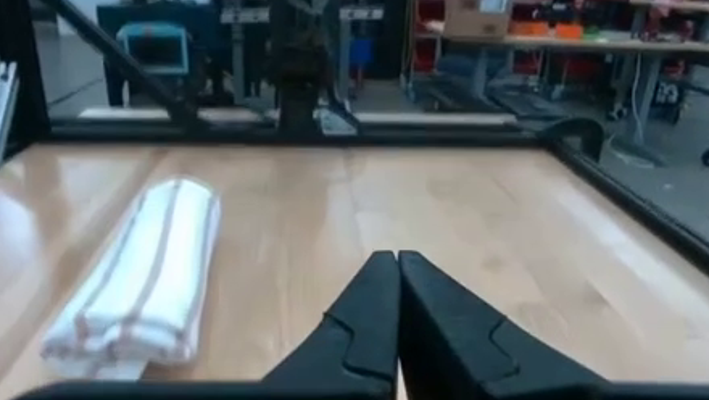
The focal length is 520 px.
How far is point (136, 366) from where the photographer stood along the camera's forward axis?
306mm

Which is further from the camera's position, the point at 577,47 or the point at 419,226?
the point at 577,47

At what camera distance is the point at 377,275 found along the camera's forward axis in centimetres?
9.3

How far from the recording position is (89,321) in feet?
0.955

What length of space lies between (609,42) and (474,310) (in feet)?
10.389

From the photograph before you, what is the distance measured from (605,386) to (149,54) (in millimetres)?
2536

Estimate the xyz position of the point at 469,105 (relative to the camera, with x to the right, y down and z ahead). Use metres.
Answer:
(0.624, -0.512, 2.825)

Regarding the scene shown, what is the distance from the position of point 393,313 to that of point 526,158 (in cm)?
67.9

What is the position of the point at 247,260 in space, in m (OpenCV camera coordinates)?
(-0.091, 0.051, 0.446)

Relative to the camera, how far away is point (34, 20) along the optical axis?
25.37 inches

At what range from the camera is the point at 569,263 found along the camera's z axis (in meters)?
0.469

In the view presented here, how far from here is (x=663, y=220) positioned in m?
0.524

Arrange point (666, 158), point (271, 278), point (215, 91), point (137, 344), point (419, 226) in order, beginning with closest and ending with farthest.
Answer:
point (137, 344)
point (271, 278)
point (419, 226)
point (215, 91)
point (666, 158)

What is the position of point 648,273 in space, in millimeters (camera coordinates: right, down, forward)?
(256, 64, 458)

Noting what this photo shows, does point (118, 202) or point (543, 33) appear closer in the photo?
point (118, 202)

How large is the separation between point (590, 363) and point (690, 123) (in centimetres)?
431.8

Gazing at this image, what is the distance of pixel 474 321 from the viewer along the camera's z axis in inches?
2.91

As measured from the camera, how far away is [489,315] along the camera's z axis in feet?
0.252

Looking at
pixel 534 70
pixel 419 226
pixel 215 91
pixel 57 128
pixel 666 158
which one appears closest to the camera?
pixel 419 226

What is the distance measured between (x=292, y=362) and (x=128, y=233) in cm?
36.0

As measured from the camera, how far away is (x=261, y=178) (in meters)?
0.613

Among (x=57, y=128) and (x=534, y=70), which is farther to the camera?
(x=534, y=70)

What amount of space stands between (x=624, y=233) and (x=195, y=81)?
2240 mm
